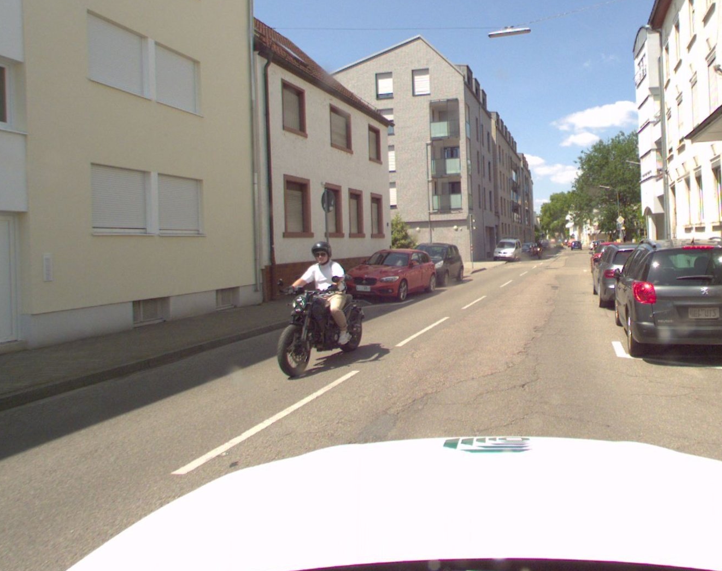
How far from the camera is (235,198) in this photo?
47.2 feet

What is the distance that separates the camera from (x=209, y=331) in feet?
32.9

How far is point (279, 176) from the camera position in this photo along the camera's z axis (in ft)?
52.2

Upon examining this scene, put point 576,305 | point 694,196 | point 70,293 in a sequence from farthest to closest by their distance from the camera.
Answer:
1. point 694,196
2. point 576,305
3. point 70,293

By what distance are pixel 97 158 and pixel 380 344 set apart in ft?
21.8

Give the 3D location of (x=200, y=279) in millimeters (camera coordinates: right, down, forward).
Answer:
(-3462, -197, 13350)

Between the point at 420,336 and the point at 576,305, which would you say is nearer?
the point at 420,336

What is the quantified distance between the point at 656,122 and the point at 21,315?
2567cm

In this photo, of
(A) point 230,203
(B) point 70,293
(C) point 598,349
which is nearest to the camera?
(C) point 598,349

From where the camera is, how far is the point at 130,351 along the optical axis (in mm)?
8457

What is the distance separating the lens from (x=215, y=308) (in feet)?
41.9

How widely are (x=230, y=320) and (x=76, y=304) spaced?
2.50 m

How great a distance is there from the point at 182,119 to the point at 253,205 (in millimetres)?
3063

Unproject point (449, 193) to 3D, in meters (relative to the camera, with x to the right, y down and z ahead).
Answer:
(7.02, -7.00, 39.97)

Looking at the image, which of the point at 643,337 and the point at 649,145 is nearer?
the point at 643,337

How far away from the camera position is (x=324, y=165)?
18.4 metres

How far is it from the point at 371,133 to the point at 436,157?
20669 millimetres

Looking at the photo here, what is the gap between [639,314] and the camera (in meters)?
5.89

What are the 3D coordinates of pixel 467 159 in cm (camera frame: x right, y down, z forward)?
(828, -954, 3925)

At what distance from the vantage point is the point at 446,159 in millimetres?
39813

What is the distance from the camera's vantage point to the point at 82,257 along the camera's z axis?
10.6m

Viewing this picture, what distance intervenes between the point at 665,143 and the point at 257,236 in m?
18.4

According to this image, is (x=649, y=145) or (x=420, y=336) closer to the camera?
(x=420, y=336)
